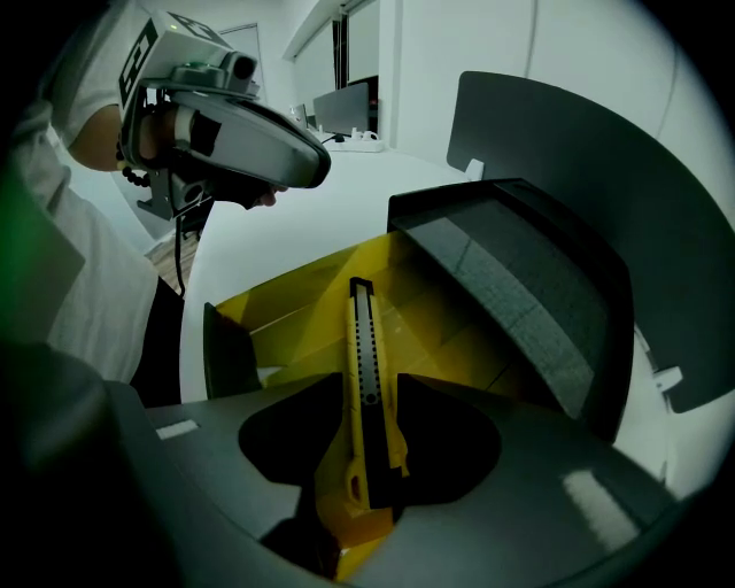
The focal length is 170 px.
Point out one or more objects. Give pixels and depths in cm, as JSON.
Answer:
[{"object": "yellow-and-black utility knife", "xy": [365, 380], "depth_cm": 11.6}]

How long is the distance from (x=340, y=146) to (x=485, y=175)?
48.7 cm

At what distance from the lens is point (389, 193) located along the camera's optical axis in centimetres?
28.4

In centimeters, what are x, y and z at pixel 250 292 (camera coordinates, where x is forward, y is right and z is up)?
(11.3, -8.6, -0.1)

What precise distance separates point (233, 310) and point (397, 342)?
13.0 centimetres

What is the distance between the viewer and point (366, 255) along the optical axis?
146 millimetres

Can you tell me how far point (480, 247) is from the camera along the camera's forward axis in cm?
11.7

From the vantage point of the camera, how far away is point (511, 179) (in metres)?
0.175

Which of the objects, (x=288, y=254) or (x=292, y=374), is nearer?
(x=292, y=374)

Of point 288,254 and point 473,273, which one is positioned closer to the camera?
point 473,273

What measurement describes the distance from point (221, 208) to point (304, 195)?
0.206 metres

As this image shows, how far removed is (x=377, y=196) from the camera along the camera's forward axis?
0.276 metres

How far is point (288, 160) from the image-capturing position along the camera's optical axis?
7.3cm

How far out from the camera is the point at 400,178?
1.093ft

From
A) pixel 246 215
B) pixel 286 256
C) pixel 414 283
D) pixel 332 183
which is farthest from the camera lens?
pixel 332 183

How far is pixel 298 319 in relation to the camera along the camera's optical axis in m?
0.146

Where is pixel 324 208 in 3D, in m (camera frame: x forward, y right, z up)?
(0.255, -0.070, 0.130)

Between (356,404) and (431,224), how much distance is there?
0.487 ft
